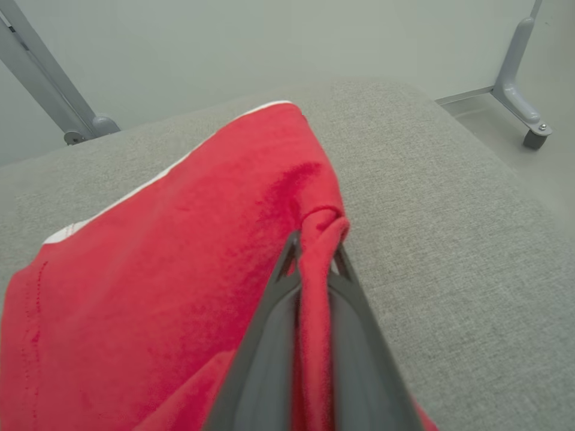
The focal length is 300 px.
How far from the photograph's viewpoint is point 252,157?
13.0 cm

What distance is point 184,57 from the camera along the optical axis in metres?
0.556

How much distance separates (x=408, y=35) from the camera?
616 mm

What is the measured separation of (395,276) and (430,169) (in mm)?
103

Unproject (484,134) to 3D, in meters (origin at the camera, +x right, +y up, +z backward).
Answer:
(0.527, 0.216, -0.758)

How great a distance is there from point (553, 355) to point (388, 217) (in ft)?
0.372

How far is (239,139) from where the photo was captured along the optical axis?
14.0 centimetres

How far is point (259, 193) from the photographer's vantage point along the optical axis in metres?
0.123

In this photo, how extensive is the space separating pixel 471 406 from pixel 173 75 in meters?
0.650

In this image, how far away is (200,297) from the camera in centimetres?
11.9

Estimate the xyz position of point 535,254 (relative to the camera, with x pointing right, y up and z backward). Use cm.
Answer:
(15.2, -2.4, -17.1)

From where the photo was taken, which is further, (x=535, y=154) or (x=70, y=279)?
(x=535, y=154)

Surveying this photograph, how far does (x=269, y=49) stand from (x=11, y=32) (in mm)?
425

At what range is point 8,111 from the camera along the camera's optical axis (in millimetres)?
541

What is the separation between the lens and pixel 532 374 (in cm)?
13.5

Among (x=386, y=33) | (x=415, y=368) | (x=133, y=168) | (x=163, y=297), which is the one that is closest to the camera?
(x=163, y=297)

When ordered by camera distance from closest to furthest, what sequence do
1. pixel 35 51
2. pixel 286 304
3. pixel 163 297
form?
1. pixel 286 304
2. pixel 163 297
3. pixel 35 51

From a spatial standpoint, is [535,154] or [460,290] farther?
[535,154]

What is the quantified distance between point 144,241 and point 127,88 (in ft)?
1.867

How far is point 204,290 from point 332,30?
61.9cm

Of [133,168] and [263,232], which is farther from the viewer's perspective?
[133,168]

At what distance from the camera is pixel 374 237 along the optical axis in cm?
19.1

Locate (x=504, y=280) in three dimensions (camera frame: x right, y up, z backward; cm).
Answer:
(12.6, -3.8, -16.4)
